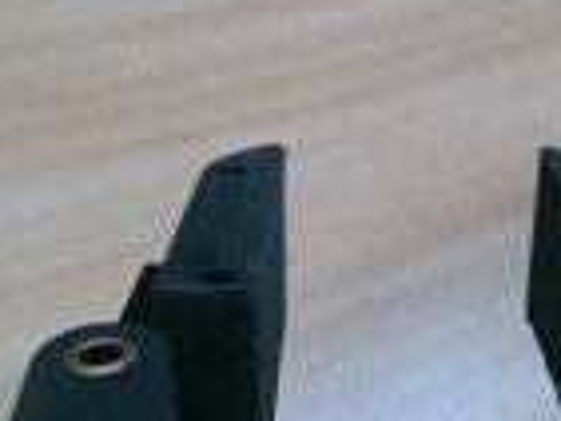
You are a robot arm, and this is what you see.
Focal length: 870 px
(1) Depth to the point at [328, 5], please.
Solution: about 0.287m
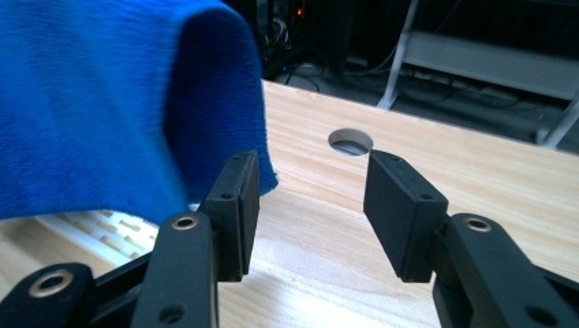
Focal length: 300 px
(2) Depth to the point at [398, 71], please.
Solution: about 1.453m
